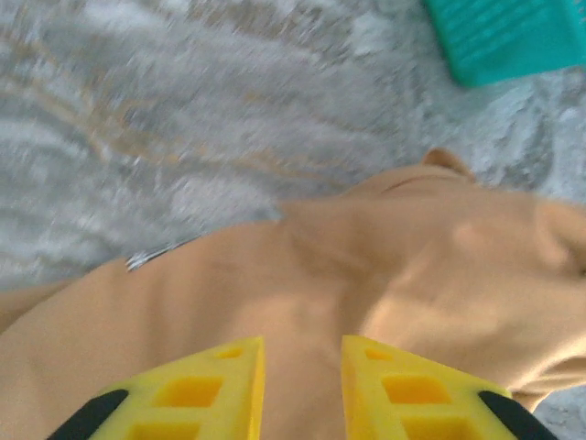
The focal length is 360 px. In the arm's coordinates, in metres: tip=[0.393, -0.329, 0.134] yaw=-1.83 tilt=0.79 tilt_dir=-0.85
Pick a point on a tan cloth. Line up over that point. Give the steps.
Tan cloth: pixel (328, 261)
Where the gripper would land: (213, 327)
Error right in the picture ≈ 0.055 m
Error up in the picture ≈ 0.031 m
Picture right, in the arm's axes = (cos(yaw), sin(yaw)) = (cos(-1.83), sin(-1.83)) = (-0.256, -0.967)
Picture up, in the arm's axes = (-sin(yaw), cos(yaw)) = (0.967, -0.256)
Move = error right × picture right + error up × picture up = 0.055 × (-0.256, -0.967) + 0.031 × (0.967, -0.256) = (0.016, -0.061) m
New position = tip + move = (0.393, -0.329) + (0.016, -0.061) = (0.409, -0.390) m
Length of the move = √(0.016² + (-0.061)²) = 0.063 m
Lined up before moving (within 0.02 m)? 0.063 ≥ 0.02, so no
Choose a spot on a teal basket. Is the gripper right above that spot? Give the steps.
Teal basket: pixel (495, 40)
Where the gripper would land: (213, 327)
Error right in the picture ≈ 0.194 m
Error up in the picture ≈ 0.197 m
Picture right, in the arm's axes = (cos(yaw), sin(yaw)) = (cos(-1.83), sin(-1.83)) = (-0.256, -0.967)
Picture up, in the arm's axes = (-sin(yaw), cos(yaw)) = (0.967, -0.256)
Move = error right × picture right + error up × picture up = 0.194 × (-0.256, -0.967) + 0.197 × (0.967, -0.256) = (0.141, -0.238) m
New position = tip + move = (0.393, -0.329) + (0.141, -0.238) = (0.534, -0.567) m
Length of the move = √(0.141² + (-0.238)²) = 0.277 m
Lined up (within 0.02 m)? 0.277 ≥ 0.02, so no
